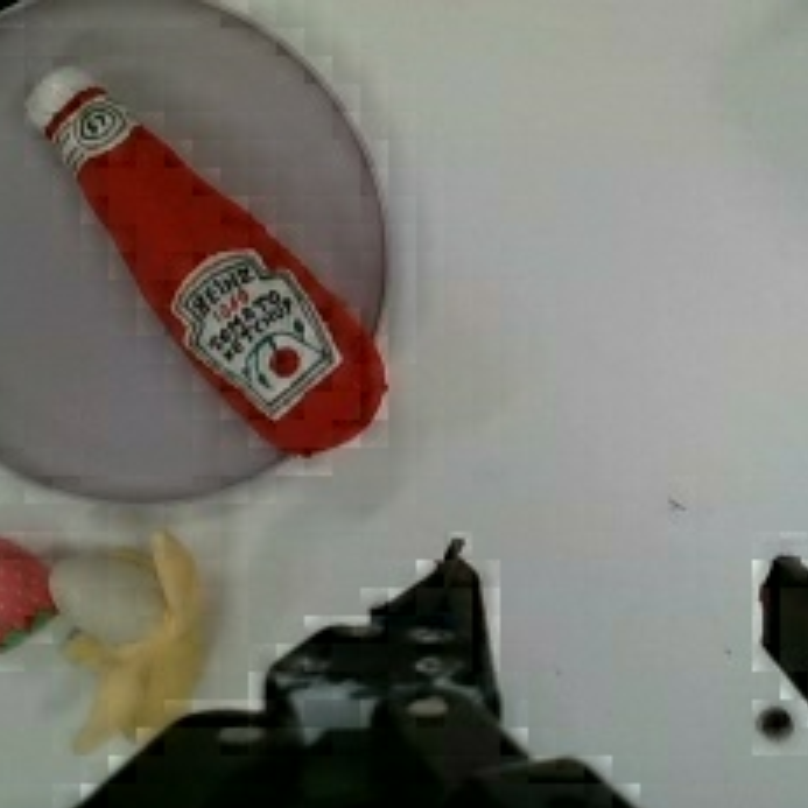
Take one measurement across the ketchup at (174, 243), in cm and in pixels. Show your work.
True span ≈ 22.1 cm
Edge pixels: (33, 102), (360, 428)
Span in pixels = √((360 - 33)² + (428 - 102)²) = 462 px
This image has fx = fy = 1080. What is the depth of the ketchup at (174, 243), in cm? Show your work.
Distance from the camera = focal length · true span / span in pixels = 1080 · 22.1 / 462 = 51.7 cm
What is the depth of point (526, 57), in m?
0.56
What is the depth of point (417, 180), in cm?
55.6
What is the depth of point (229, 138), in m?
0.54
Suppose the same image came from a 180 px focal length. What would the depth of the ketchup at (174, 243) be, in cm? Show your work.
Distance from the camera = focal length · true span / span in pixels = 180 · 22.1 / 462 = 8.6 cm
